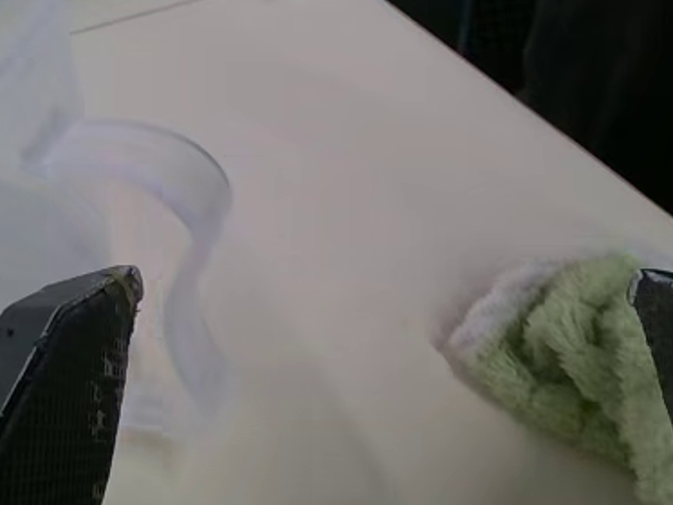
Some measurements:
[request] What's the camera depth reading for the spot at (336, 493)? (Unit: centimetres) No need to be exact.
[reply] 16
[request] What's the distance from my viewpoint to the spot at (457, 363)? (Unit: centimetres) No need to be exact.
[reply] 18
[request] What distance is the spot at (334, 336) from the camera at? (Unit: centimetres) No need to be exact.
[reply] 18
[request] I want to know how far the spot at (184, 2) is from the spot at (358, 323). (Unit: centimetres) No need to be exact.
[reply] 19
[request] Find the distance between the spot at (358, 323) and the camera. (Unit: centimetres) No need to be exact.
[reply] 19
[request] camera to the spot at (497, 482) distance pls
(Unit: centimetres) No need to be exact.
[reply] 16
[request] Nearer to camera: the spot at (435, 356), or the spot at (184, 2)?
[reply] spot at (435, 356)
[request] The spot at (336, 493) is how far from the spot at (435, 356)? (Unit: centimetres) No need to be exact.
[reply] 5
